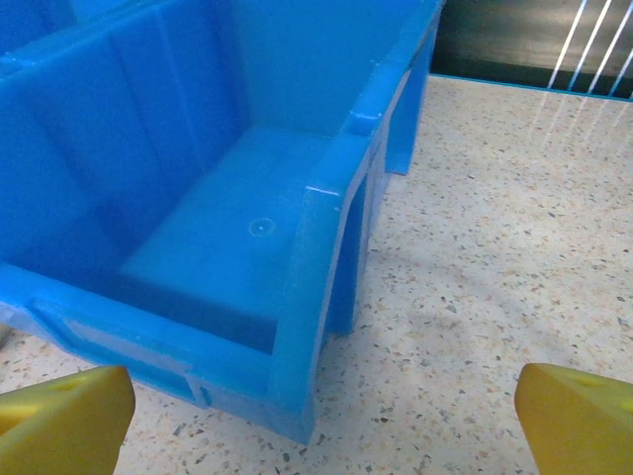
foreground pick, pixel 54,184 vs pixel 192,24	Pixel 54,184.
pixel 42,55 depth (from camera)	16 centimetres.
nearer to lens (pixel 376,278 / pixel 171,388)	Pixel 171,388.
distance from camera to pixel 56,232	18 centimetres.
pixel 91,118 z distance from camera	18 centimetres.
